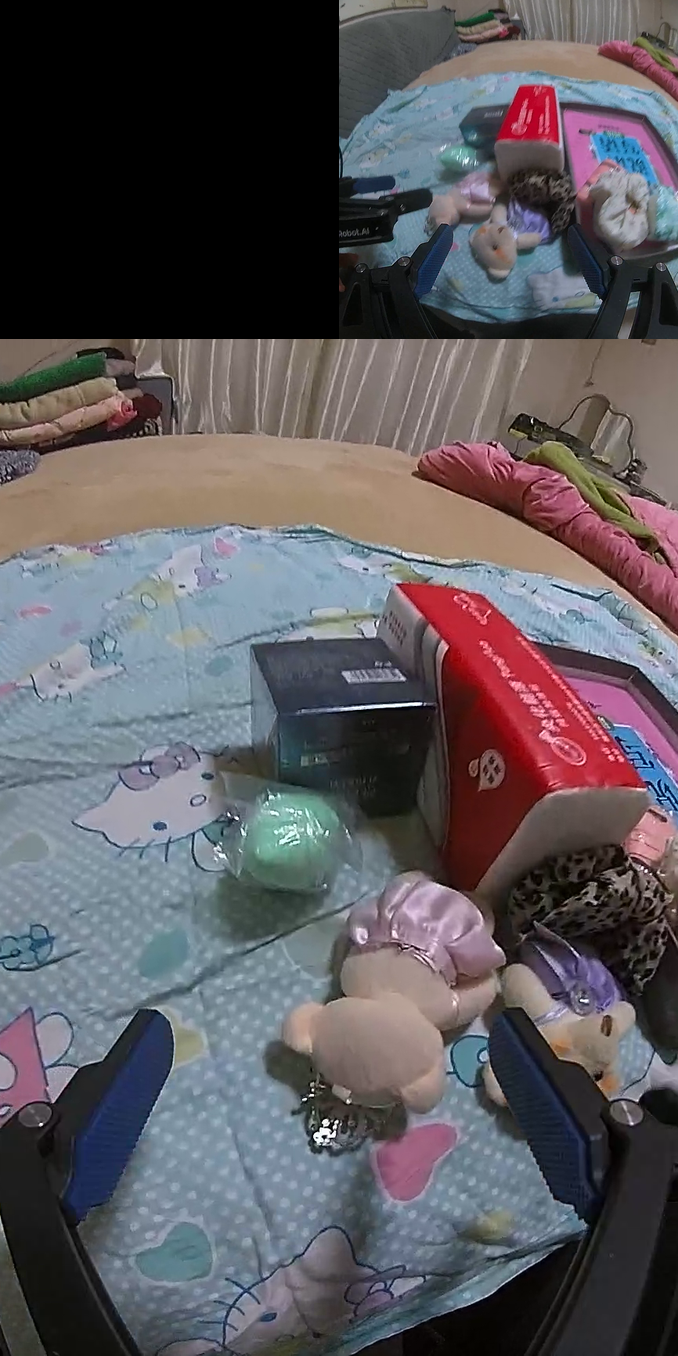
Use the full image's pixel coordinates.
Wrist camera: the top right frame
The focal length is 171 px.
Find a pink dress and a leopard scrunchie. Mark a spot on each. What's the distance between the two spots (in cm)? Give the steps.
Pink dress: at (480, 192), depth ≈ 20.2 cm
Leopard scrunchie: at (542, 192), depth ≈ 17.6 cm
Difference across the image ≈ 7.1 cm
Depth difference = 20.2 - 17.6 = 2.6 cm
Distance = √(difference across the image² + depth difference²) = √(7.1² + 2.6²) = 7.6 cm
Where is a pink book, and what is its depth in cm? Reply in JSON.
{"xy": [619, 146], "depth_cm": 26.7}
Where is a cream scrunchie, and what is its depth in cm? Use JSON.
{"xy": [621, 211], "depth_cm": 13.3}
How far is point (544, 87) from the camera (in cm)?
26.3
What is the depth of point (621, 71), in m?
0.597
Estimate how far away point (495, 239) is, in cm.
15.9
